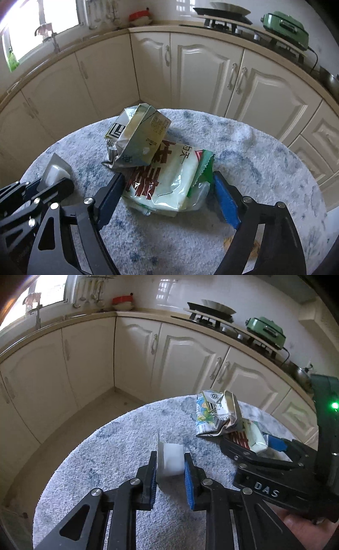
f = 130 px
(1) Please report how much more distance separates the camera from the spot at [201, 85] than from the pale green snack bag near [167, 182].
[A] 91.4 centimeters [B] 55.6 centimeters
Solution: [B] 55.6 centimeters
(2) Please report how much more distance separates the camera from the spot at [172, 111] than from the spot at [227, 226].
[A] 2.5 centimeters [B] 5.8 centimeters [C] 3.8 centimeters [D] 8.8 centimeters
Solution: [D] 8.8 centimeters
(3) Please report how much more distance separates the camera from the spot at [203, 104] than from the spot at [182, 192].
[A] 27.2 centimeters [B] 17.7 centimeters [C] 64.3 centimeters [D] 41.9 centimeters
Solution: [C] 64.3 centimeters
